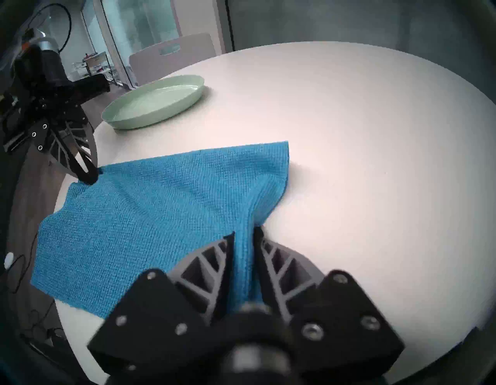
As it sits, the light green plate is 21 millimeters tall.
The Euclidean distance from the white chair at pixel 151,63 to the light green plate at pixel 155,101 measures 695 millimeters.
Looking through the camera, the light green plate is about 330 millimeters away.
